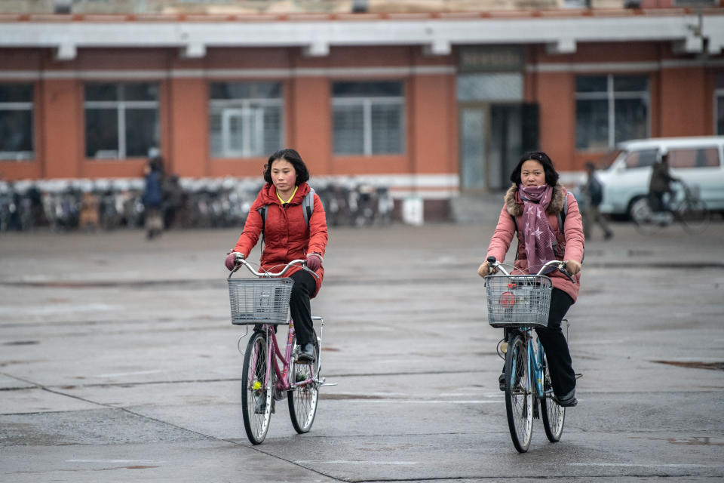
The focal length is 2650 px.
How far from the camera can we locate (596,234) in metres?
59.2

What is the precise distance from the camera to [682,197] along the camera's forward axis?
63.3 m

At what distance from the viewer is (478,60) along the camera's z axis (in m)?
72.5

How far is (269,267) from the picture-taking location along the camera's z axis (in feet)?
53.1

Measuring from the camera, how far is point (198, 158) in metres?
71.4

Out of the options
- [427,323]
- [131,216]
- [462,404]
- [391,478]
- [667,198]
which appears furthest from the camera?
[131,216]

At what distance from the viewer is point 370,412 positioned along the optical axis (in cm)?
1773

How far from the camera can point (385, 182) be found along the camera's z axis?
239 feet

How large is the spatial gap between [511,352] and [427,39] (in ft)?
183

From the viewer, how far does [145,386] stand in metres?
20.2

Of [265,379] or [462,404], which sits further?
[462,404]

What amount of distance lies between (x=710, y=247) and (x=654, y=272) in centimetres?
943

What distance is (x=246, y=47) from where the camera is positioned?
71312 mm

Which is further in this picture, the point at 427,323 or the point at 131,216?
the point at 131,216

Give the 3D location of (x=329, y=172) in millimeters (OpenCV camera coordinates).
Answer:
(-902, -1898, 72750)

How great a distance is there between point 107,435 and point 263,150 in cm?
5694

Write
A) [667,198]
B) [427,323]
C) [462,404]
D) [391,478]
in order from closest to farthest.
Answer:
[391,478], [462,404], [427,323], [667,198]

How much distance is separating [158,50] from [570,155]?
12078 mm

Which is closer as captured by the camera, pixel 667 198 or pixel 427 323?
pixel 427 323

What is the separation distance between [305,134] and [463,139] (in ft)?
15.9

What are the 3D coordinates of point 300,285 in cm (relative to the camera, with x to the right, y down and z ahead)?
(-37, 26, 1575)

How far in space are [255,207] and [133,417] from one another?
6.47 feet

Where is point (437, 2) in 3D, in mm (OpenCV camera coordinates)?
(2064, -6564, 72750)
